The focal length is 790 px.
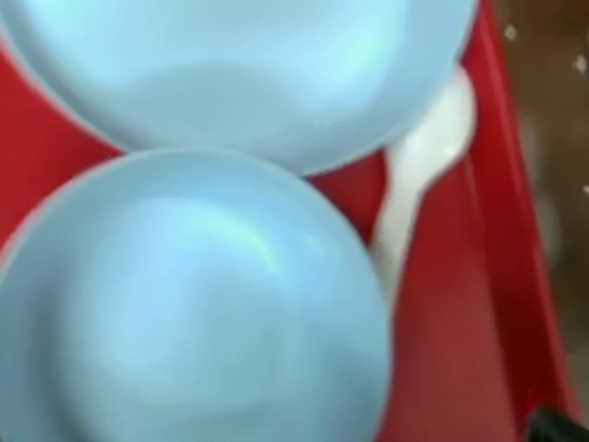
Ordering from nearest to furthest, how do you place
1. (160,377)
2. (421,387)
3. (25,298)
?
1. (25,298)
2. (160,377)
3. (421,387)

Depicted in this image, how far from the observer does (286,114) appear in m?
0.28

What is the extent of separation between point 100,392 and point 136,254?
46mm

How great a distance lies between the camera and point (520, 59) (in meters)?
0.32

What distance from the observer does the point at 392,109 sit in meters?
0.28

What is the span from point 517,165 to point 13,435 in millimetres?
199

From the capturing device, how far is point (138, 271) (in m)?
0.26

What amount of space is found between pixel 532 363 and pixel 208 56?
0.17 metres

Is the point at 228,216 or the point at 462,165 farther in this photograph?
the point at 462,165

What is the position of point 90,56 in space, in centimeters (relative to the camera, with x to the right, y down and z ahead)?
(-6.9, -5.5, 25.8)

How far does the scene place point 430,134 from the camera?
293 millimetres

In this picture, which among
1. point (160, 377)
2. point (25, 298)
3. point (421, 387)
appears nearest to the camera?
point (25, 298)

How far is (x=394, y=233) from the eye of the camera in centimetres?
28.9

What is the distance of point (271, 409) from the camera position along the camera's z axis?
264 millimetres

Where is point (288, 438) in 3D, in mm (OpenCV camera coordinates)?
(-2, 68, 250)

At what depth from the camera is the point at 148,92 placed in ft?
0.86

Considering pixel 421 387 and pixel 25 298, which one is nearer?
pixel 25 298

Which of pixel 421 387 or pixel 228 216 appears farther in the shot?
pixel 421 387

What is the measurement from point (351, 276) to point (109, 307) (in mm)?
80

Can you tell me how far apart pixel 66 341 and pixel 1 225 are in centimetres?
4.3

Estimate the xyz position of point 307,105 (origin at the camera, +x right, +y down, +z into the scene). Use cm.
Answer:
(0.5, -4.2, 28.1)

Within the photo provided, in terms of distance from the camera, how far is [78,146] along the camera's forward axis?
0.26 m
